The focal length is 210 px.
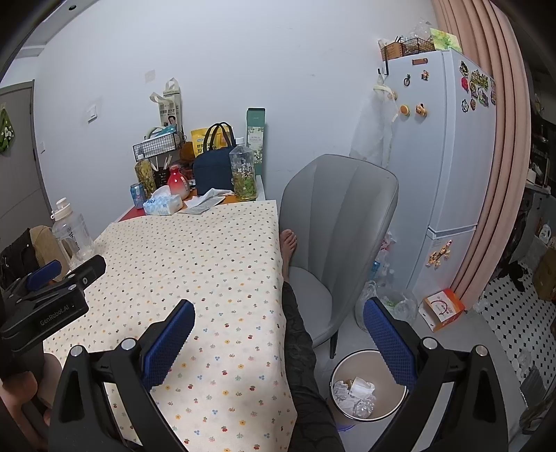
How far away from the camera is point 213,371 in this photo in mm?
255

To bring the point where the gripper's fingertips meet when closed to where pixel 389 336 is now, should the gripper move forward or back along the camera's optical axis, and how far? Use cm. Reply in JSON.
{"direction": "back", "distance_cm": 5.1}

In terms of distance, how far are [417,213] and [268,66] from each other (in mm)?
1066

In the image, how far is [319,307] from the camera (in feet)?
2.324

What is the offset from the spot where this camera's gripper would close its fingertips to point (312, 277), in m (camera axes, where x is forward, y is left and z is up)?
(0.711, -0.138, -0.119)

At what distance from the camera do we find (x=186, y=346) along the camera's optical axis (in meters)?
0.289

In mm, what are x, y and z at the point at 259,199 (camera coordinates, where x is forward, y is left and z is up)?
(795, 69, 146)

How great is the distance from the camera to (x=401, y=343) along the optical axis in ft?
0.224

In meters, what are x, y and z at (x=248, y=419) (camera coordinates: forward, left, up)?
(0.194, 0.036, -0.226)

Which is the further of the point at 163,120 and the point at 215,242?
the point at 163,120

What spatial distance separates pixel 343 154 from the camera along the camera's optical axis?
3.700 ft

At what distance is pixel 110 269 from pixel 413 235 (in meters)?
1.278

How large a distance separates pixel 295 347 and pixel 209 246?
0.332m

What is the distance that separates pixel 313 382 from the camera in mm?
371

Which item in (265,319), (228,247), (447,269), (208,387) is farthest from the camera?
(447,269)

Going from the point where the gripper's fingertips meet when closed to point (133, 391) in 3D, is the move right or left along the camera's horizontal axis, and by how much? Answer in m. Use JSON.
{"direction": "left", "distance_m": 0.045}

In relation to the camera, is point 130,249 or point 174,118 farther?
point 174,118

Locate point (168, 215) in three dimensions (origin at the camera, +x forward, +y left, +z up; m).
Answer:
(0.710, 0.400, 0.086)

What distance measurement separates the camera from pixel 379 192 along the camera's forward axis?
52.1 cm

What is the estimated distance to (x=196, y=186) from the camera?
82.3 cm

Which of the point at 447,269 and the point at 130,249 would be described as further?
the point at 447,269

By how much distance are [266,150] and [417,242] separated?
0.940 metres

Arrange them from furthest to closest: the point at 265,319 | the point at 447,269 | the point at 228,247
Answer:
1. the point at 447,269
2. the point at 228,247
3. the point at 265,319

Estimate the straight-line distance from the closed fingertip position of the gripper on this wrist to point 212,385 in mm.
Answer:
219

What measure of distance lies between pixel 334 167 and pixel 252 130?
49.9cm

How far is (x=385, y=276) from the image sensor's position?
1124 mm

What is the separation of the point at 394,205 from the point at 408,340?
516 mm
